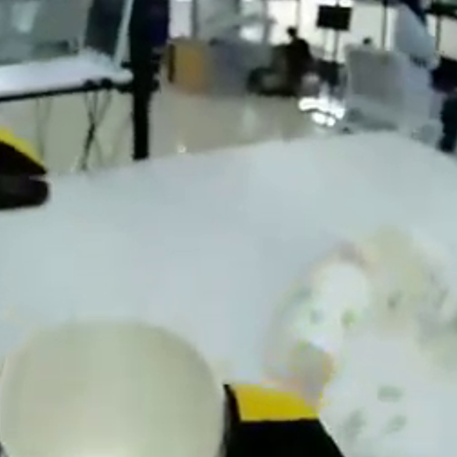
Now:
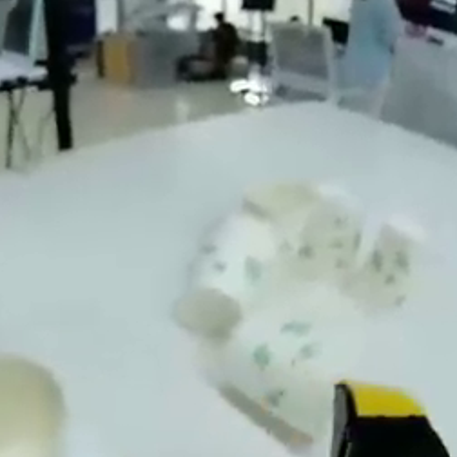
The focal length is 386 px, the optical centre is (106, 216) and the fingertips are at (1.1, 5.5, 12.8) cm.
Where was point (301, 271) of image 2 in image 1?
[390, 324]
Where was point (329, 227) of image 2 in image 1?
[421, 281]
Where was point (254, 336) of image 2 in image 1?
[348, 399]
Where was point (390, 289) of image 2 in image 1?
out of view
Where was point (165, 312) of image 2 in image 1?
[250, 357]
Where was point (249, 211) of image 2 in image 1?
[349, 257]
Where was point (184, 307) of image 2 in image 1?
[276, 357]
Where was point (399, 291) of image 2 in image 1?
out of view
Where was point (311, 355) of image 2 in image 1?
[405, 425]
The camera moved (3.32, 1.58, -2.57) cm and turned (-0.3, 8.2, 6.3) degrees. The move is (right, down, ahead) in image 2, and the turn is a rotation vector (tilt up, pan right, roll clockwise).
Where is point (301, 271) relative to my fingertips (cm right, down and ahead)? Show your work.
Same point in image 1: (390, 324)
Lens distortion: too large to triangulate
Estimated depth: about 32.8 cm
Right of the camera: about 18.4 cm
Down from the camera: about 5.2 cm
Offset = (right, down, depth) - fingertips = (18.4, 5.2, 32.8) - (1.1, 5.5, 12.8) = (17.3, -0.3, 20.0) cm
Between the fingers? no
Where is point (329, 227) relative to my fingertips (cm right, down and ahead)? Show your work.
Same point in image 1: (421, 281)
Lens distortion: too large to triangulate
Estimated depth: about 29.6 cm
Right of the camera: about 19.4 cm
Down from the camera: about 1.0 cm
Offset = (right, down, depth) - fingertips = (19.4, 1.0, 29.6) - (1.1, 5.5, 12.8) = (18.3, -4.5, 16.8) cm
Between the fingers? no
